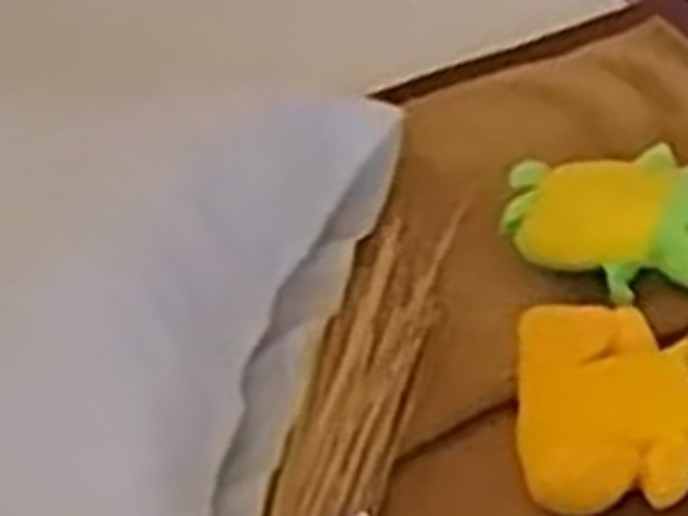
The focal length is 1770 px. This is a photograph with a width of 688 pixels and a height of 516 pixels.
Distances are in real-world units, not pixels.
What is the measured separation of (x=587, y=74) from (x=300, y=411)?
0.398 metres

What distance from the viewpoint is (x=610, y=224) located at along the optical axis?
3.430 ft

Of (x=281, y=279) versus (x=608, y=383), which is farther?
(x=281, y=279)

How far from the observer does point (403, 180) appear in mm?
1159

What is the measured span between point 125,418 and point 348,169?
340mm

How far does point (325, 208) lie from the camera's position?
1102 millimetres

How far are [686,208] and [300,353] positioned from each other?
0.237 meters

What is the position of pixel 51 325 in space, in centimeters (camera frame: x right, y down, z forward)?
(-13.6, 3.1, 85.0)

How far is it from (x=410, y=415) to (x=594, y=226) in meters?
0.165

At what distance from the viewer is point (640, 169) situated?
3.447 ft

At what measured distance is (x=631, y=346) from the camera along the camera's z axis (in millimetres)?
963

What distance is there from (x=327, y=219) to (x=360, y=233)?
0.022 metres

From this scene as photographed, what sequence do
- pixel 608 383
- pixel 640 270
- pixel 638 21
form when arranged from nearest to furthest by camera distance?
1. pixel 608 383
2. pixel 640 270
3. pixel 638 21

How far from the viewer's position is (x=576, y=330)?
96.2 cm

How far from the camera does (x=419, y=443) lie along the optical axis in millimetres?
977

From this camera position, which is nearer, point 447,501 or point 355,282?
point 447,501

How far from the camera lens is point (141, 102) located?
1.124 metres

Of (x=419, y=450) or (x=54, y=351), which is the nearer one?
(x=54, y=351)

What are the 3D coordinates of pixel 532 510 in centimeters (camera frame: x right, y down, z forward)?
(9.7, 13.0, 91.8)

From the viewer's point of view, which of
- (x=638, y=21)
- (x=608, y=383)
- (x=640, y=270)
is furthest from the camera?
(x=638, y=21)

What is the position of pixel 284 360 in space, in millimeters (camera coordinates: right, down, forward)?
(-34, 58, 1020)

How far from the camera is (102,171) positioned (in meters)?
1.075

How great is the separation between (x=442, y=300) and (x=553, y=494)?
0.194 m
